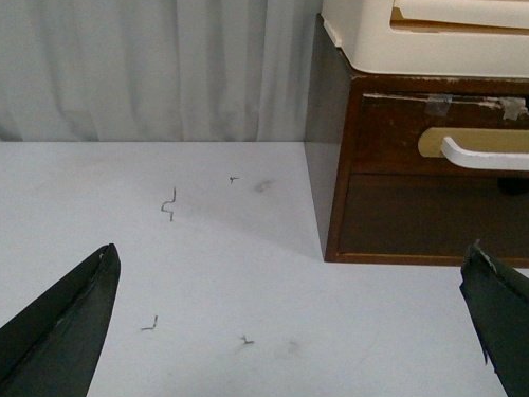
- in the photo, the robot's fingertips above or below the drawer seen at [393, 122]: Below.
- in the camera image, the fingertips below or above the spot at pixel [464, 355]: Above.
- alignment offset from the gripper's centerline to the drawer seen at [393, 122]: Right: 12.6 centimetres and down: 8.9 centimetres.
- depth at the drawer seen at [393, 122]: 37.7 centimetres.
